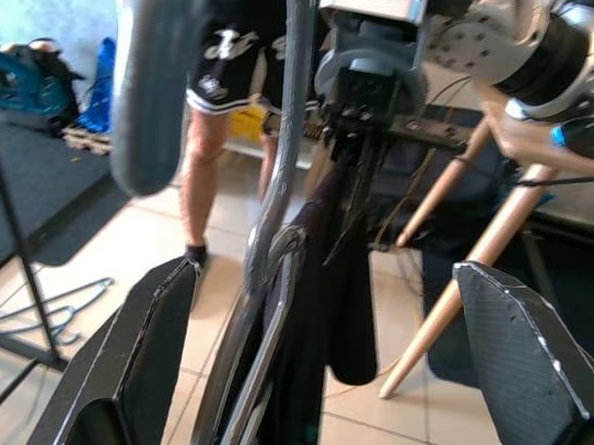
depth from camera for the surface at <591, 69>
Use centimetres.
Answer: 29 cm
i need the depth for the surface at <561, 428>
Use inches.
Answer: 3 in
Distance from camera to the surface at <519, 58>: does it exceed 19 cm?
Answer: yes
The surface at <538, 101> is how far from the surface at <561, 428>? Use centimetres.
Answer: 30 cm
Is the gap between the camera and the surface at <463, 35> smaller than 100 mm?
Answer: no
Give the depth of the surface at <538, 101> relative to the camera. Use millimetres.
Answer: 315 mm
